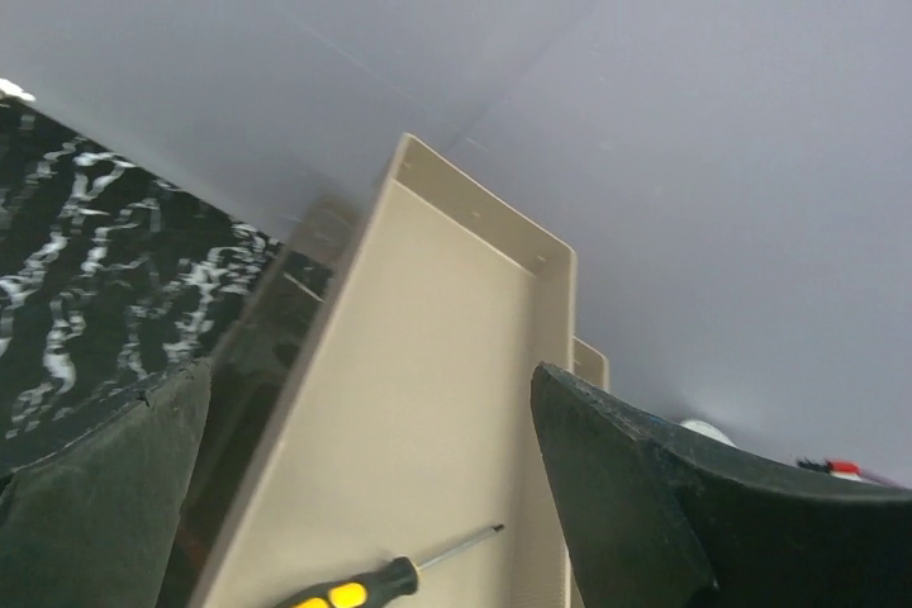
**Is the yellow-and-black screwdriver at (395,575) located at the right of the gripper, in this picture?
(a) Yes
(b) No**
(a)

